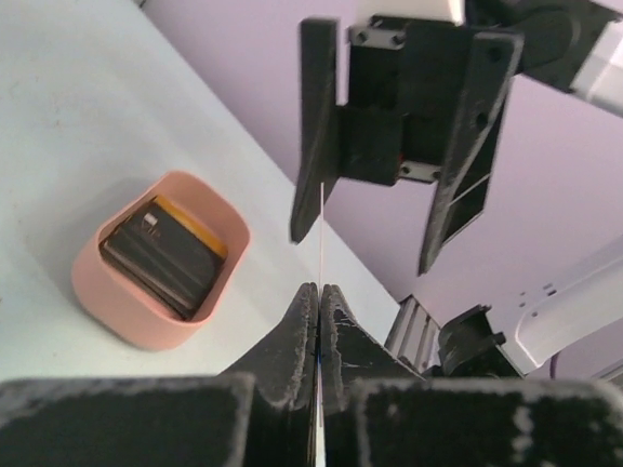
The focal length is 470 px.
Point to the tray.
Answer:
(135, 308)

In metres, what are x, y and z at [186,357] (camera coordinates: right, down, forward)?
(-0.096, 0.096, 0.360)

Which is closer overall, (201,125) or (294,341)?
(294,341)

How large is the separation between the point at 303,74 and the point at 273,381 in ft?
0.718

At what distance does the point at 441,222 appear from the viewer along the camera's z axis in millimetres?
229

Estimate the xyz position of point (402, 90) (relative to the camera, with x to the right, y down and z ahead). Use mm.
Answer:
(52, -82, 265)

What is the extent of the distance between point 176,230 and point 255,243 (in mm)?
133

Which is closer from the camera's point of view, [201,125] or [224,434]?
[224,434]

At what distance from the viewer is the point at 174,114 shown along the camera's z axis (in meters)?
0.622

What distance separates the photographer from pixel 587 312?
41.4 cm

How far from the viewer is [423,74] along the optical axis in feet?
0.839

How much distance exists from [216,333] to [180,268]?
6.4 centimetres

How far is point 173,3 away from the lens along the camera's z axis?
829 millimetres

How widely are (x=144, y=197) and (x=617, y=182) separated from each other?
0.658 m

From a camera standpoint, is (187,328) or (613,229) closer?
(187,328)

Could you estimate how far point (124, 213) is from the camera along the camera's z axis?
1.200 feet

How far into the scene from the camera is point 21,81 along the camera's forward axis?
0.439 m

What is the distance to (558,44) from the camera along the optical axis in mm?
293
